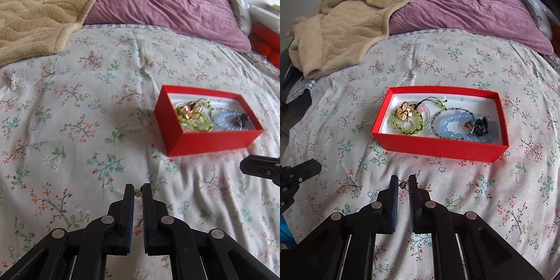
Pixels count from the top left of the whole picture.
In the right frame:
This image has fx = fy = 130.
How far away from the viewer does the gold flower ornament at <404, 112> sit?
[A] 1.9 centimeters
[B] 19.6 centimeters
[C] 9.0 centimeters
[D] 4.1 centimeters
B
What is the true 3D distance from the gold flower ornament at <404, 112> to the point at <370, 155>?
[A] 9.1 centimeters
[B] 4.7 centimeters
A
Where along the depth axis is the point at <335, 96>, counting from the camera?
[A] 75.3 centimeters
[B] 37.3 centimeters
B
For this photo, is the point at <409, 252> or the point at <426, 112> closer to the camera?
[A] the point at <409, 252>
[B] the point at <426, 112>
A
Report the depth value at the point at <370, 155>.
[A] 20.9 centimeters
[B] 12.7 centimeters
A
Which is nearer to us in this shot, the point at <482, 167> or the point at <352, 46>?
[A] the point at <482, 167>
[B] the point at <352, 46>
A
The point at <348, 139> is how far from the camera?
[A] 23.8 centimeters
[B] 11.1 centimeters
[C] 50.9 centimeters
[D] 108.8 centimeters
A
